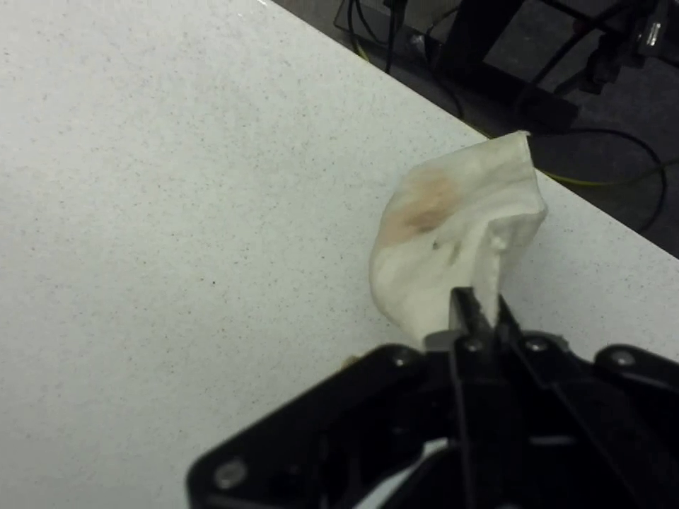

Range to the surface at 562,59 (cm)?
Approx. 125.0 cm.
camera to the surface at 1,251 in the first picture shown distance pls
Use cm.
Approx. 52.4 cm.
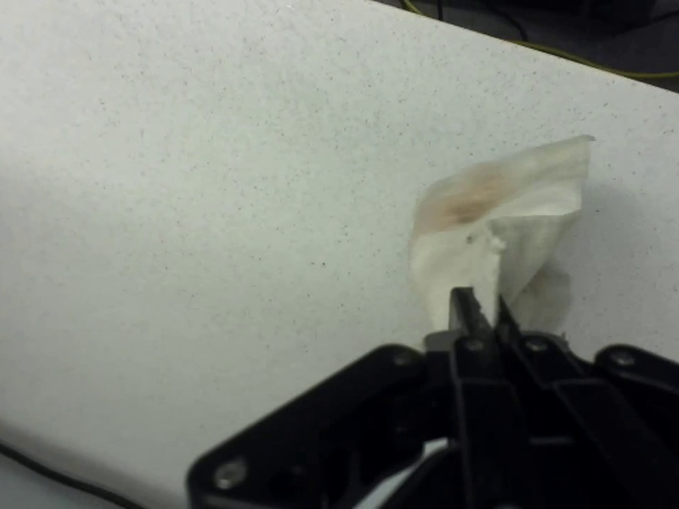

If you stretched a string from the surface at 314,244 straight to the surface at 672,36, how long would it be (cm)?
Approx. 110.2 cm.
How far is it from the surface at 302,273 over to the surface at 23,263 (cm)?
Approx. 33.6 cm.
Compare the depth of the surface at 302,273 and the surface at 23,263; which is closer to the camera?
The surface at 302,273.
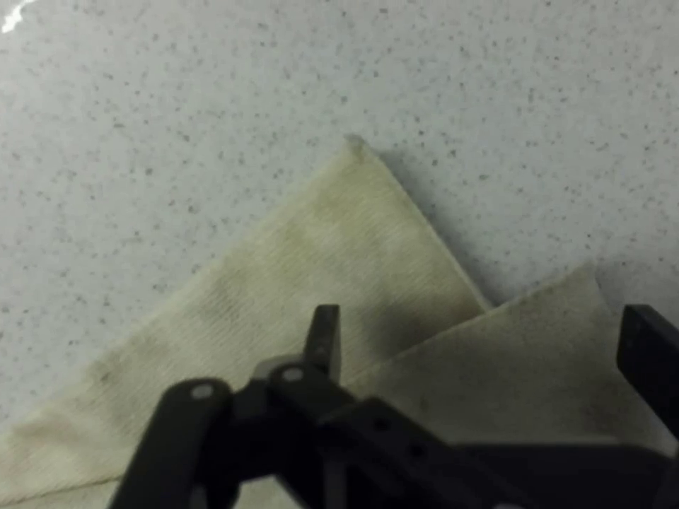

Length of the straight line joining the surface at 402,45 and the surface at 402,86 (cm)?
Approx. 1.3 cm.
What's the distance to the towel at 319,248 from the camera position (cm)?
Approx. 17.9 cm.
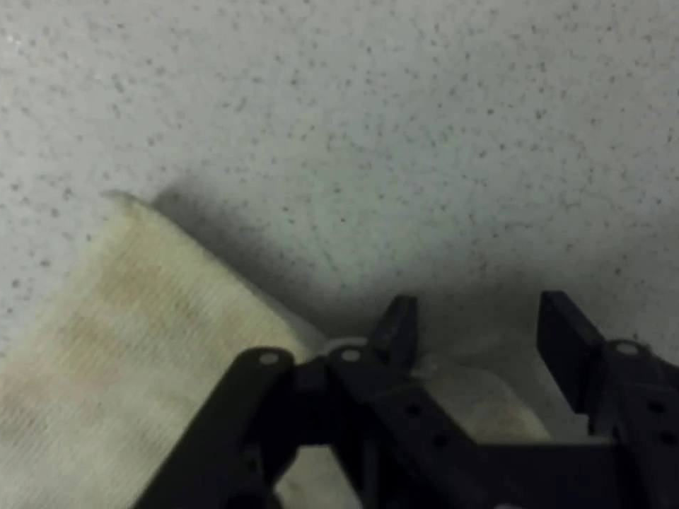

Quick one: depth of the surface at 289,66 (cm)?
Approx. 14.0 cm.
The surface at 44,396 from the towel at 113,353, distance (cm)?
Approx. 2.4 cm.
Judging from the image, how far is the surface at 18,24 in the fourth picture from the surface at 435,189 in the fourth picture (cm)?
Approx. 11.4 cm.
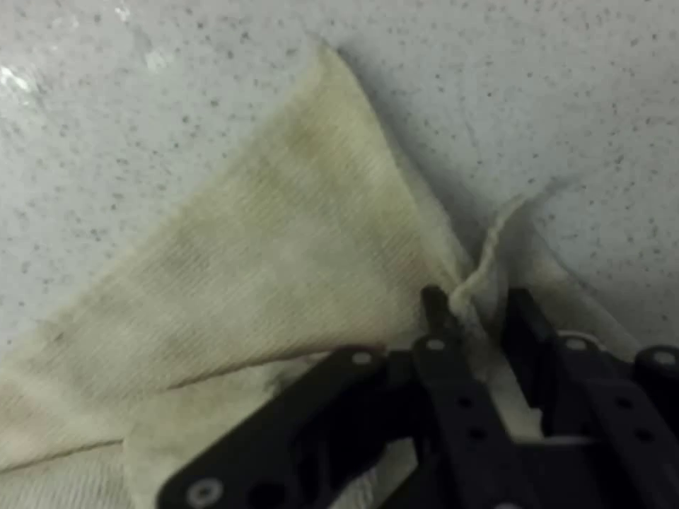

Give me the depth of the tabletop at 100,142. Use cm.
Approx. 15.7 cm.
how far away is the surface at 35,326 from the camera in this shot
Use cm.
Approx. 17.0 cm.
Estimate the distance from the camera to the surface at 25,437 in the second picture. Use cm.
Approx. 69.3 cm.
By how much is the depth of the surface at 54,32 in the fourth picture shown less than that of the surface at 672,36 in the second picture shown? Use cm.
99.9 cm.
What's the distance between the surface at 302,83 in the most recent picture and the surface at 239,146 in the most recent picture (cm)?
Approx. 2.7 cm.
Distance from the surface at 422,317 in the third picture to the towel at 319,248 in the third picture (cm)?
Approx. 4.4 cm.
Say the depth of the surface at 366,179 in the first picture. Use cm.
Approx. 47.1 cm.
